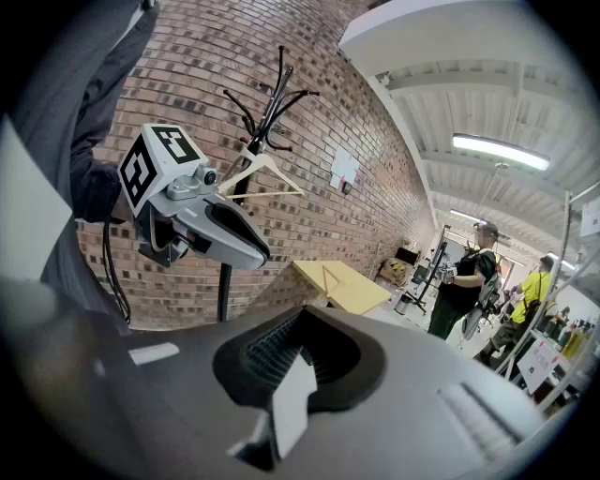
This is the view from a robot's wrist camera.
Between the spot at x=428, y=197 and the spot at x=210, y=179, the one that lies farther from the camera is the spot at x=428, y=197.
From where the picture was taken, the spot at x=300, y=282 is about 122.7 centimeters away.
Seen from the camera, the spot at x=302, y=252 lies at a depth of 111.1 centimeters.
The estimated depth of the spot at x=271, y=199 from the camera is 82.1 centimeters.
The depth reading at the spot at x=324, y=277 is 95.9 centimeters.
